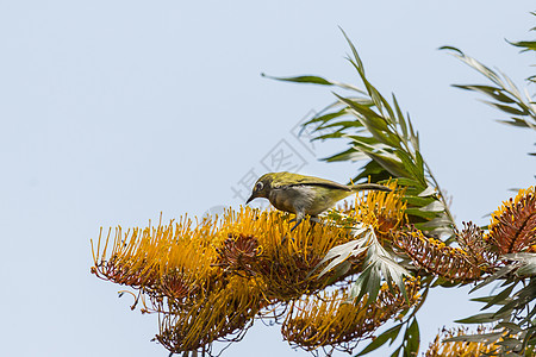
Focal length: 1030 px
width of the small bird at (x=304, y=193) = 42 millimetres
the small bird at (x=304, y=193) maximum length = 104 millimetres
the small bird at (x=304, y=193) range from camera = 770 millimetres
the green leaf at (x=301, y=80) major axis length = 55 millimetres
